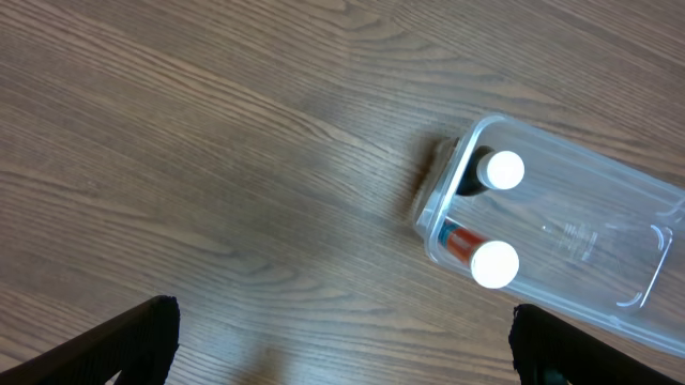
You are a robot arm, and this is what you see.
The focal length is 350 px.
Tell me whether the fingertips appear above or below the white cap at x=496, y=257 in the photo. below
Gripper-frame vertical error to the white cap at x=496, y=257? down: 7.4 centimetres
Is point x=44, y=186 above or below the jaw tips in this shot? above
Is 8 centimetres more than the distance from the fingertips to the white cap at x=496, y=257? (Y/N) N
